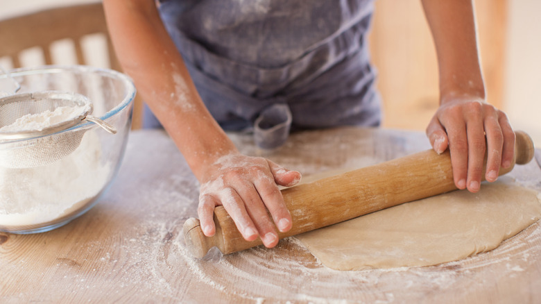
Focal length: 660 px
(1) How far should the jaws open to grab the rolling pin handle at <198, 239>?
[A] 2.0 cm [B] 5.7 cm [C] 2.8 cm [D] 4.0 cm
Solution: [D]
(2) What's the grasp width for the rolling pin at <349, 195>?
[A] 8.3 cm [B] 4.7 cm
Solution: [B]
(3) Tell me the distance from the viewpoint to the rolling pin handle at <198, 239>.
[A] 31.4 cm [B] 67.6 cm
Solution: [B]
